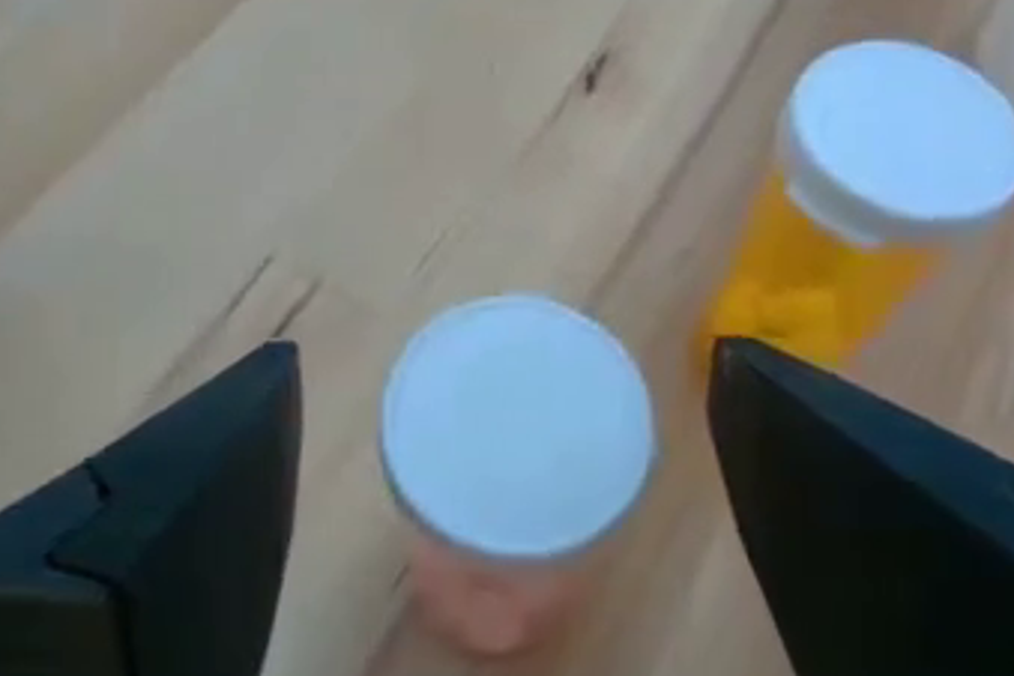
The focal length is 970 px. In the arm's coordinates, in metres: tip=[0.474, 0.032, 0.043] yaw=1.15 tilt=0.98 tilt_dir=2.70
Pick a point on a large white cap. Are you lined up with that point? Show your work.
Large white cap: pixel (515, 405)
Spot straight below the gripper: (506, 384)
Gap right in the image ≈ -0.001 m
Gap up in the image ≈ -0.009 m
Image right, in the arm's axes = (cos(yaw), sin(yaw)) = (cos(1.15), sin(1.15)) = (0.408, 0.913)
Image up, in the arm's axes = (-sin(yaw), cos(yaw)) = (-0.913, 0.408)
Move = gap right × image right + gap up × image up = -0.001 × (0.408, 0.913) + (-0.009) × (-0.913, 0.408) = (0.008, -0.005) m
New position = tip + move = (0.474, 0.032) + (0.008, -0.005) = (0.482, 0.027) m
Length of the move = √(0.008² + (-0.005)²) = 0.009 m
Lined up (within 0.02 m)? 0.009 < 0.02, so yes
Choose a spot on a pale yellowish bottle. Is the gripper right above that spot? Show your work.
Pale yellowish bottle: pixel (901, 166)
Spot straight below the gripper: (506, 384)
Gap right in the image ≈ 0.044 m
Gap up in the image ≈ 0.019 m
Image right, in the arm's axes = (cos(yaw), sin(yaw)) = (cos(1.15), sin(1.15)) = (0.408, 0.913)
Image up, in the arm's axes = (-sin(yaw), cos(yaw)) = (-0.913, 0.408)
Move = gap right × image right + gap up × image up = 0.044 × (0.408, 0.913) + 0.019 × (-0.913, 0.408) = (0.001, 0.048) m
New position = tip + move = (0.474, 0.032) + (0.001, 0.048) = (0.475, 0.080) m
Length of the move = √(0.001² + 0.048²) = 0.048 m
Lined up (within 0.02 m)? 0.048 ≥ 0.02, so no
